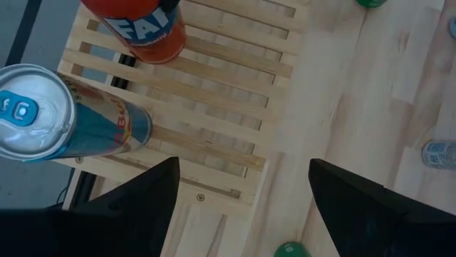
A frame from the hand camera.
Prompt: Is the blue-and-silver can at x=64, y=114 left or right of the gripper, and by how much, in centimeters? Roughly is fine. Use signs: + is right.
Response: -10

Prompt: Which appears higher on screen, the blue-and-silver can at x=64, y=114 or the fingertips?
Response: the blue-and-silver can at x=64, y=114

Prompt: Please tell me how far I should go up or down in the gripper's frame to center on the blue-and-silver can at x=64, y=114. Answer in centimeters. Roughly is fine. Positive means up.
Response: 2

